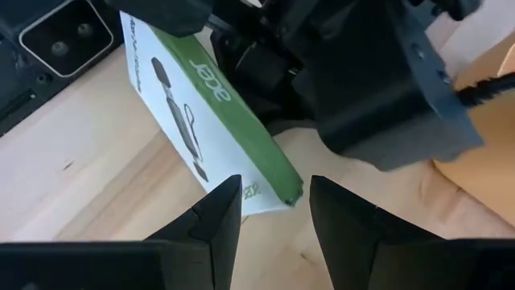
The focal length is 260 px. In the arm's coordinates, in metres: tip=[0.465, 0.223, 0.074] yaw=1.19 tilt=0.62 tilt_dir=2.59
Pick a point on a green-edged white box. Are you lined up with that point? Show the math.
Green-edged white box: at (226, 146)
Going straight down, the gripper lands at: (281, 190)
Gap right in the picture ≈ -0.023 m
Gap up in the picture ≈ 0.018 m
Picture right, in the arm's axes = (cos(yaw), sin(yaw)) = (cos(1.19), sin(1.19)) = (0.372, 0.928)
Picture up, in the arm's axes = (-sin(yaw), cos(yaw)) = (-0.928, 0.372)
Move = gap right · picture right + gap up · picture up = -0.023 · (0.372, 0.928) + 0.018 · (-0.928, 0.372) = (-0.025, -0.015) m
New position = tip + move = (0.465, 0.223) + (-0.025, -0.015) = (0.440, 0.208) m
Length of the move = √((-0.025)² + (-0.015)²) = 0.029 m
Lined up (within 0.02 m)? 0.029 ≥ 0.02, so no
